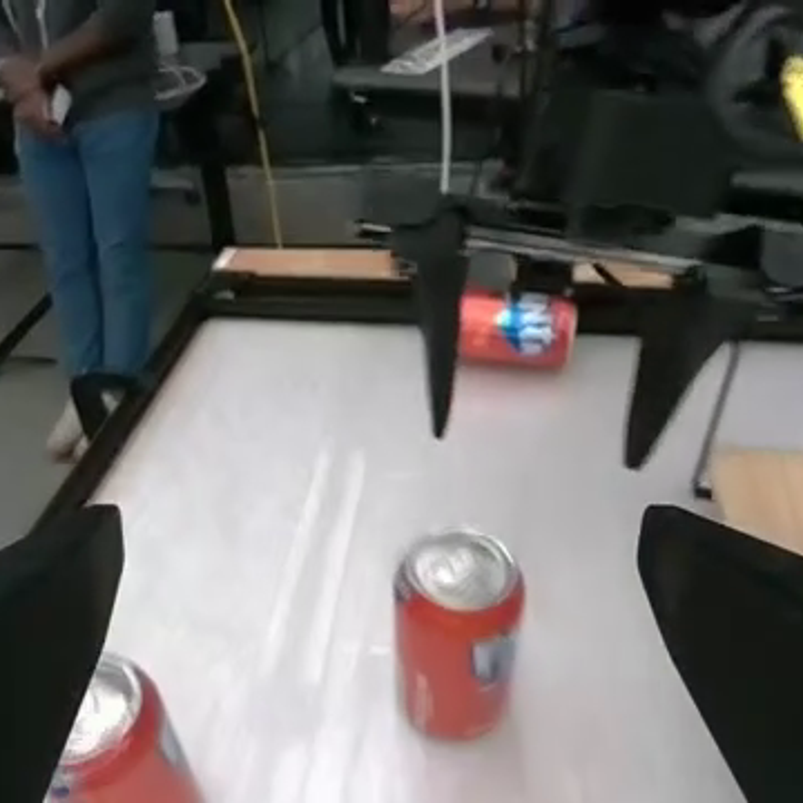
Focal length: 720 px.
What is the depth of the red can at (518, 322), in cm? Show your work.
Real size ≈ 6.2 cm
Endpoints: (515, 364), (521, 295)
Size in the image = √((521 - 515)² + (364 - 295)²) = 69 px
Depth = focal length × real size / size in the image = 720 × 6.2 / 69 = 64.7 cm
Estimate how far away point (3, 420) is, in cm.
207.7
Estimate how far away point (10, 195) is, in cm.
349.8
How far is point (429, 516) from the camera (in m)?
0.54
